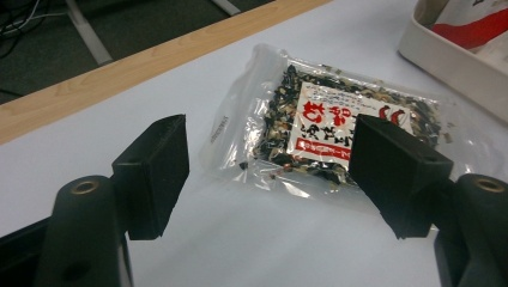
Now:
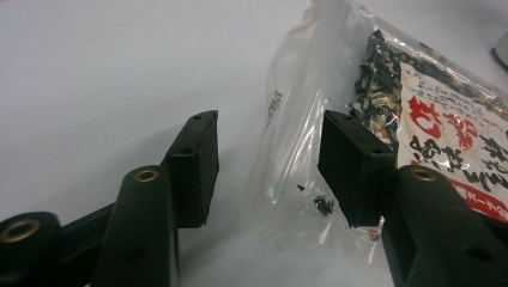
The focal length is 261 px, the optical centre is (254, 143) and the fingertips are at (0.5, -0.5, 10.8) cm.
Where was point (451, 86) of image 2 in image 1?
[340, 89]
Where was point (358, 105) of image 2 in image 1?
[269, 114]
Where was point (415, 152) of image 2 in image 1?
[302, 133]
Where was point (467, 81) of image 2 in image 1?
[356, 82]
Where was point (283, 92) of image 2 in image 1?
[228, 117]
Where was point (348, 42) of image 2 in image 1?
[270, 78]
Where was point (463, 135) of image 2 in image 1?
[338, 118]
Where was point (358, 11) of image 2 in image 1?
[279, 55]
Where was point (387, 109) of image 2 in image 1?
[287, 112]
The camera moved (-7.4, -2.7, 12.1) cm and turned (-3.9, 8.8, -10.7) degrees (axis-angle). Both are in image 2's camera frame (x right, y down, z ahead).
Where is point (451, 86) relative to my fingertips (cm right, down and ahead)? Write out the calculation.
Match in image 1: (340, 89)
Lens distortion: small
With the camera's turn undone = (340, 89) rotated by (3.9, -8.8, 10.7) degrees = (308, 86)
Parallax in x = 308 - 451 = -143 px
Pixels from centre = 308 - 254 = 54 px
Depth = (focal length * move right - pixels from centre * move ahead) / parallax = (261 * (-7.4) - 54 * 12.1) / (-143) = (-1931.4 - 653.4) / (-143) = -2584.8 / (-143) = 18.1 cm
Right of the camera: about 13.9 cm
Down from the camera: about -4.0 cm
Offset = (right, down, depth) - fingertips = (13.9, -4.0, 18.1) - (0.5, -0.5, 10.8) = (13.4, -3.5, 7.3) cm
Would the fingertips close on that exact spot? no
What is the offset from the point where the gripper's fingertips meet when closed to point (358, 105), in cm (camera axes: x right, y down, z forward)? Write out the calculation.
Match in image 1: (269, 114)
Lens distortion: small
With the camera's turn undone = (269, 114) rotated by (3.9, -8.8, 10.7) degrees = (236, 95)
Parallax in x = 236 - 358 = -122 px
Pixels from centre = 236 - 254 = -18 px
Depth = (focal length * move right - pixels from centre * move ahead) / parallax = (261 * (-7.4) - (-18) * 12.1) / (-122) = (-1931.4 - (-217.8)) / (-122) = -1713.6 / (-122) = 14.0 cm
Right of the camera = (x - centre x) * depth / focal length = (358 - 254) * 14.0 / 261 = 5.6 cm
Down from the camera = (y - centre y) * depth / focal length = (105 - 143) * 14.0 / 261 = -2.0 cm
Offset = (right, down, depth) - fingertips = (5.6, -2.0, 14.0) - (0.5, -0.5, 10.8) = (5.1, -1.5, 3.2) cm
Would the fingertips close on that exact spot? no
